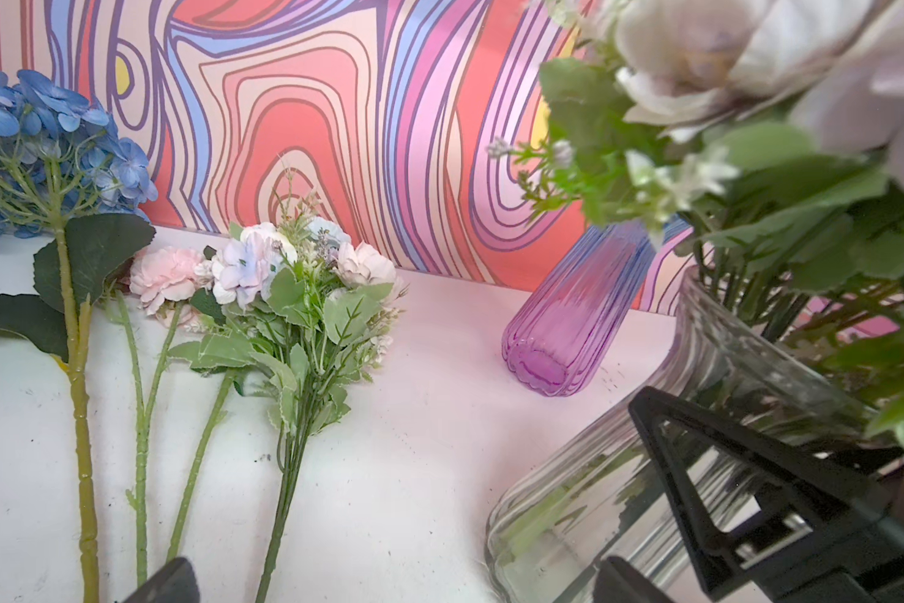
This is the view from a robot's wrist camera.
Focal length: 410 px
Q: If you packed items into a bag while scanning the picture left to right, would the rose at (x=364, y=267) go in after the pink bloom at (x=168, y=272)?
A: yes
Q: If this photo were printed on thin paper and viewed from the back against a light, which side would the pink bloom be on, right or left?
A: right
Q: If a cloth were dragged sideways across the view toward the left, which would be the final one it met, the purple-blue vase or the rose at (x=364, y=267)?
A: the rose
Q: Measuring the purple-blue vase's sideways offset from the gripper along the camera's right-to-left axis, is it positive or negative?
A: negative
